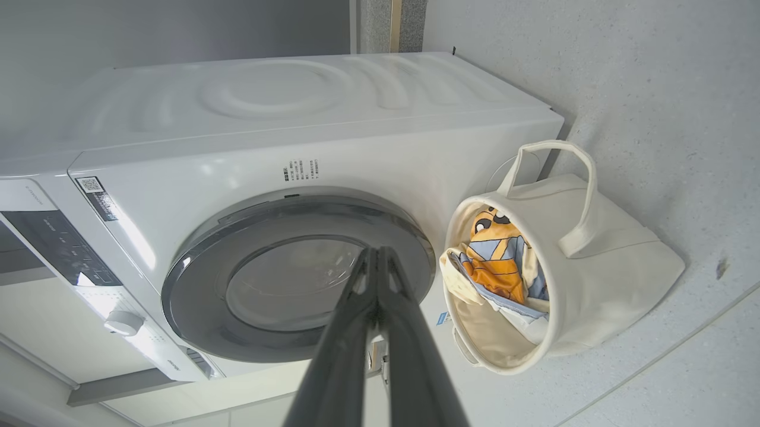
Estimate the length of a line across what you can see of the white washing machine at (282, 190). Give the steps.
Actual span ≈ 71.2 cm
Endpoints: (274, 59), (294, 360)
Span in pixels = √((294 - 274)² + (360 - 59)²) = 302 px
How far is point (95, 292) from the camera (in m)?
0.47
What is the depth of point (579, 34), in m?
0.50
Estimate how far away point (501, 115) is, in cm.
50.9
